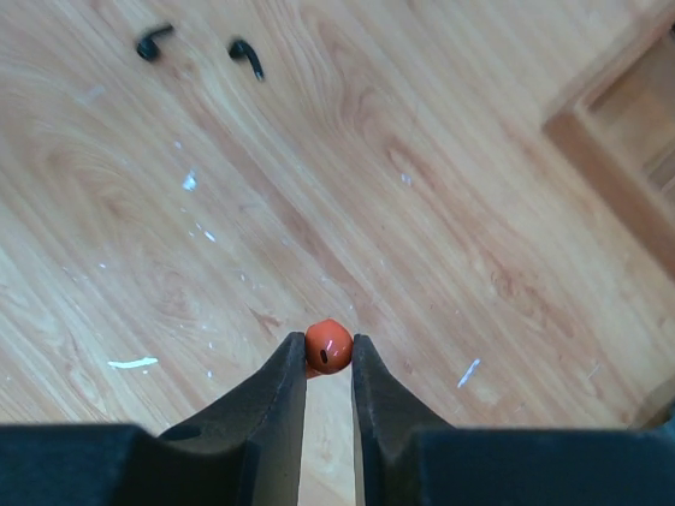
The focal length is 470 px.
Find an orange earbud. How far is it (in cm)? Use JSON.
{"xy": [327, 341], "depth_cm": 13.9}
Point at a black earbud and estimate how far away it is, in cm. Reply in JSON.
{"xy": [149, 51], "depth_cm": 33.3}
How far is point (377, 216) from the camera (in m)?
0.354
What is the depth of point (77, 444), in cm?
3.4
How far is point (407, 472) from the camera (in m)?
0.039
